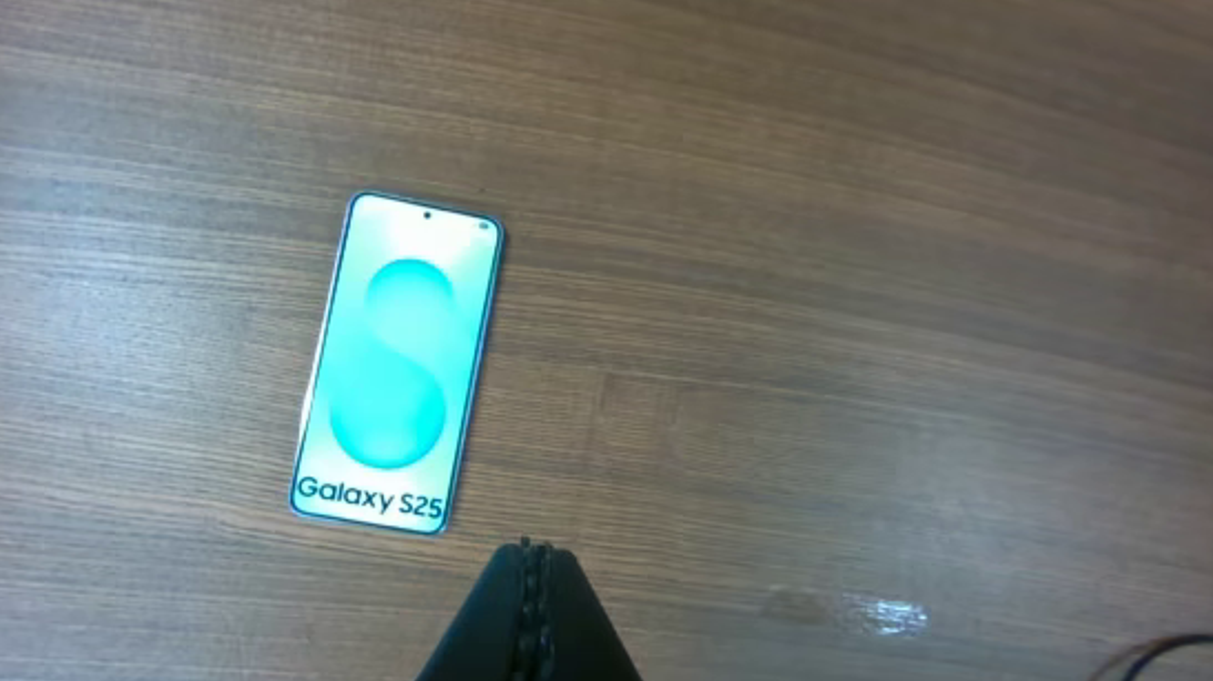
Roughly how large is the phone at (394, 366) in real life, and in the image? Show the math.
Physical size: about 14.4 cm
Opposite edges: (363, 523), (428, 205)
Apparent size = sqrt((428 - 363)^2 + (523 - 205)^2) = 325 px
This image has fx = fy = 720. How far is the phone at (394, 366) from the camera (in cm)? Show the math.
Depth = focal length * physical size / apparent size = 720 * 14.4 / 325 = 31.9 cm
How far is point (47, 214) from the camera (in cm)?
31.0
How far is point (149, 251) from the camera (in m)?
0.316
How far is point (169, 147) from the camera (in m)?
0.319
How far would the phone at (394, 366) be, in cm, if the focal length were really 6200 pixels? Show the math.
Depth = focal length * physical size / apparent size = 6200 * 14.4 / 325 = 274.7 cm
